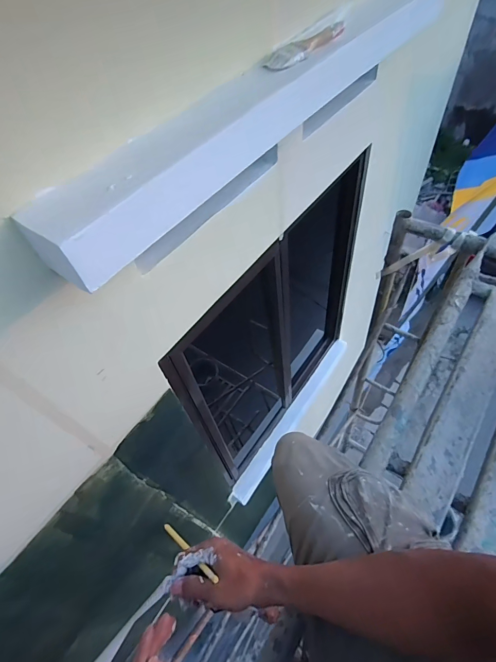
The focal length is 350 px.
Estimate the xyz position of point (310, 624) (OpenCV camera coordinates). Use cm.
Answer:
(8.0, 37.7, 44.4)

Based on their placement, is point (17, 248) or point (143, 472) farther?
point (143, 472)

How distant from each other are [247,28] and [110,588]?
1.470 m

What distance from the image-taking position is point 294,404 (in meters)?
2.030

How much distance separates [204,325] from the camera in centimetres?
86.7

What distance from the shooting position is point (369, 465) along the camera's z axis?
0.613 m

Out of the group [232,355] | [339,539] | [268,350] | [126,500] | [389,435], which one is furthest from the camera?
[232,355]

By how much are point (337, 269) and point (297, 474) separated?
4.447 ft

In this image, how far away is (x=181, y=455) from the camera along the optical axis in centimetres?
106.9

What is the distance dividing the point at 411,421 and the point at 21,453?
1169mm

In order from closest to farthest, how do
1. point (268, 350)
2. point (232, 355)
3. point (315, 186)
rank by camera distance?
point (315, 186)
point (268, 350)
point (232, 355)

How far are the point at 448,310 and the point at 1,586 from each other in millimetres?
1083

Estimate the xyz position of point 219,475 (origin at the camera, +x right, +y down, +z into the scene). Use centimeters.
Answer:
(-12.5, 63.4, 151.0)

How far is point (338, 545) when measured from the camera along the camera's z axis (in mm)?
456

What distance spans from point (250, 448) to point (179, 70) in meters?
1.563

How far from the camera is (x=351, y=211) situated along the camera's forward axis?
146.3cm

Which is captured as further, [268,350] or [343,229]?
[268,350]

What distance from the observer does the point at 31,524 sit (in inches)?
43.48

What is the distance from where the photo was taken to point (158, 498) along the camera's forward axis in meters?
1.060

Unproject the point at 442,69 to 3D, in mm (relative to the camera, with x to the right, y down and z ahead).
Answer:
(947, -1274, 1683)

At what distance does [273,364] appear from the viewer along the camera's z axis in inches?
92.48

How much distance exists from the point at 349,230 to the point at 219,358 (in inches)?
65.93
